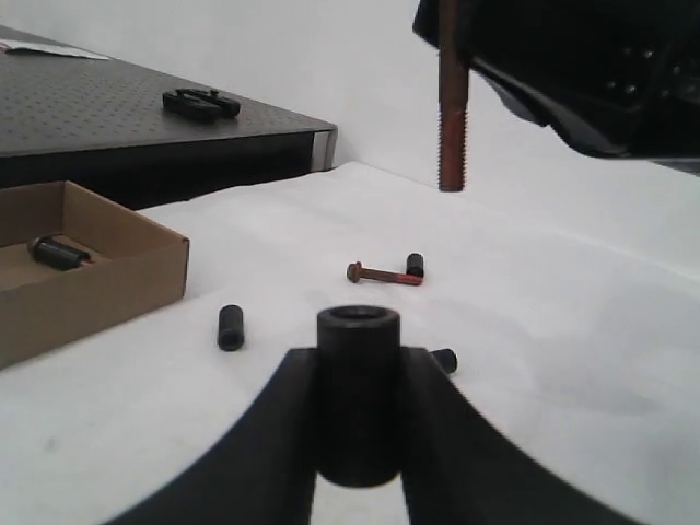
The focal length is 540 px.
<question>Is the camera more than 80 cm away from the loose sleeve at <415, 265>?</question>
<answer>no</answer>
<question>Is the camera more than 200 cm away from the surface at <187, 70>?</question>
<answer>no</answer>
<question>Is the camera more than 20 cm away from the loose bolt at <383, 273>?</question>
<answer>yes</answer>
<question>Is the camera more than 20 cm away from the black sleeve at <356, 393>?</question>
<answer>no</answer>
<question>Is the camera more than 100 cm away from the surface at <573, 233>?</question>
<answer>no</answer>
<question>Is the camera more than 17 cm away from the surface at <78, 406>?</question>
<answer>yes</answer>
